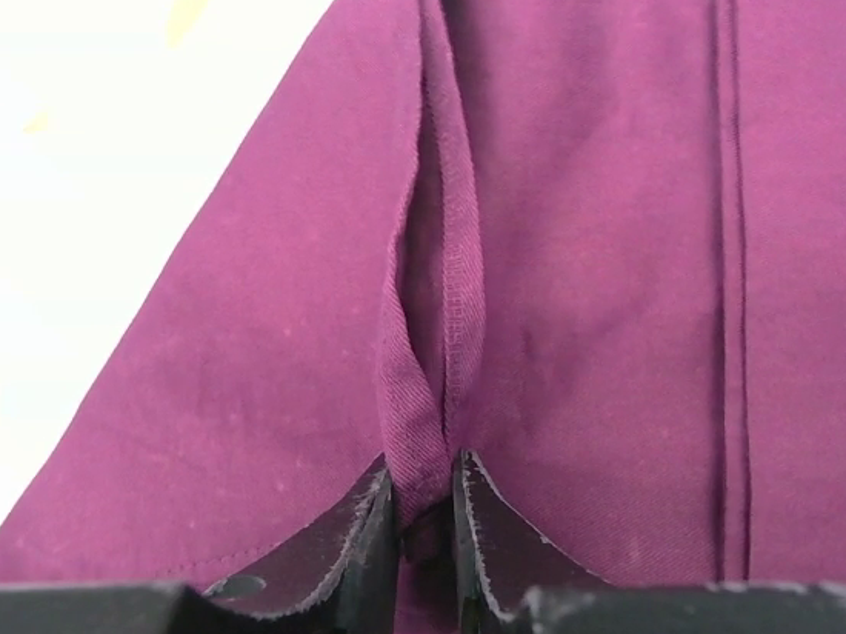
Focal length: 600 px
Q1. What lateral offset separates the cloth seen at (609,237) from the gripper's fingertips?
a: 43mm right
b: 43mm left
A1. a: 43mm right

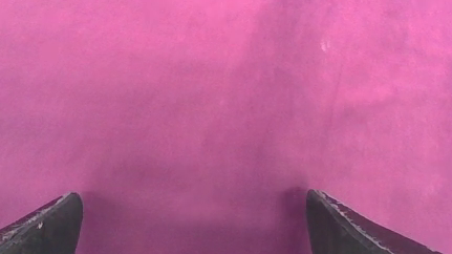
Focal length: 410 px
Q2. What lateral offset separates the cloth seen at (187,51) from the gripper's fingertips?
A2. 3mm left

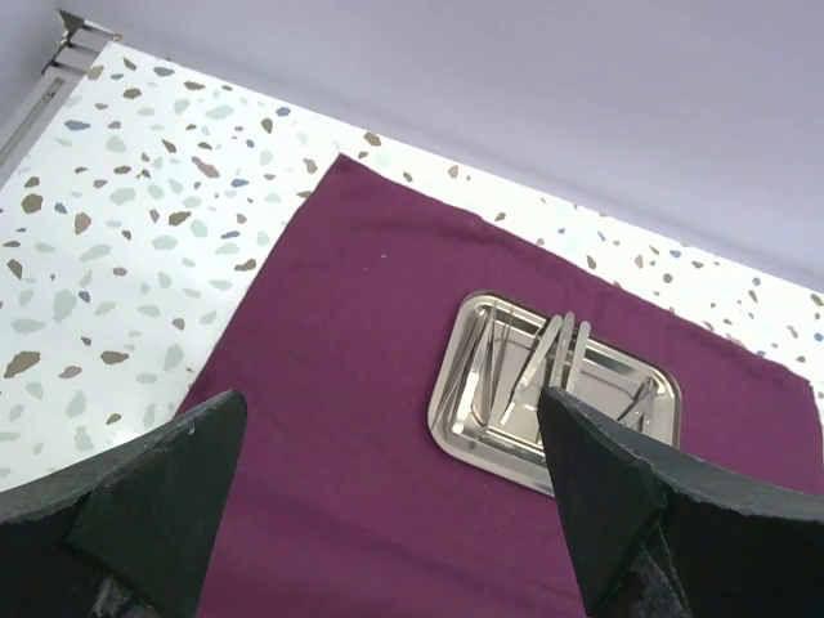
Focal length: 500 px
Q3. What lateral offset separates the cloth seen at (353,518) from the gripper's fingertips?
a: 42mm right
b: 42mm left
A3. b: 42mm left

